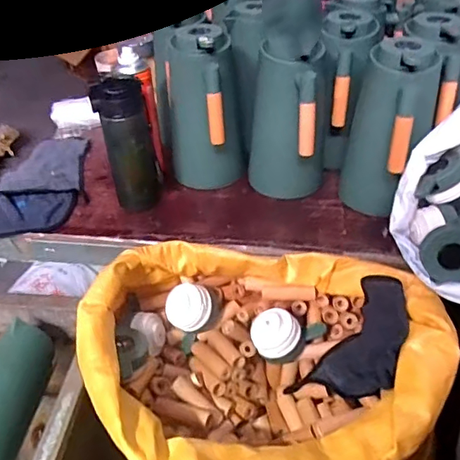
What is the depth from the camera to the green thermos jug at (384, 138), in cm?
72.4
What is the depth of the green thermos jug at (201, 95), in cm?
79.5
